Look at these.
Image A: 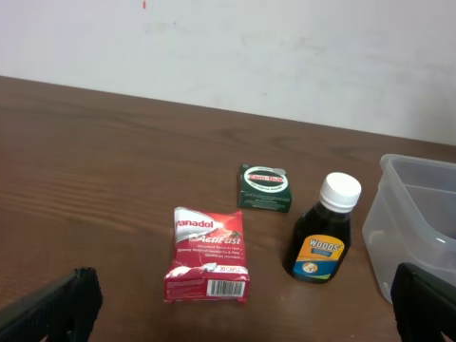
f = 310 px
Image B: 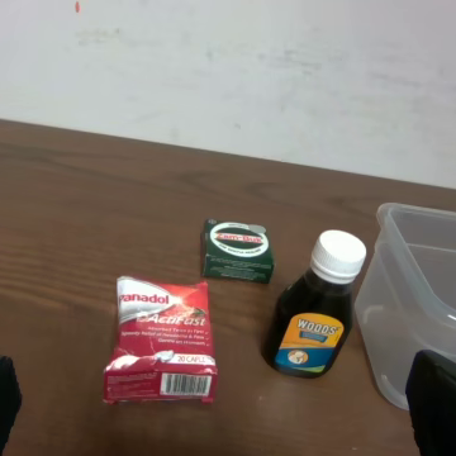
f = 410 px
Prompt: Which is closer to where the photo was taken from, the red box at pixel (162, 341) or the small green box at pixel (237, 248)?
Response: The red box.

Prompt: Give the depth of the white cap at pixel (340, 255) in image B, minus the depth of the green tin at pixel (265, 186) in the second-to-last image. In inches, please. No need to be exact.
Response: -5 inches.

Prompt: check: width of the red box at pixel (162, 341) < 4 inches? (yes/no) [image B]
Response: Yes.

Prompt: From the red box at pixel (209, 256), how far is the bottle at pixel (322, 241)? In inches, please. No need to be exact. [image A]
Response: Approx. 4 inches.

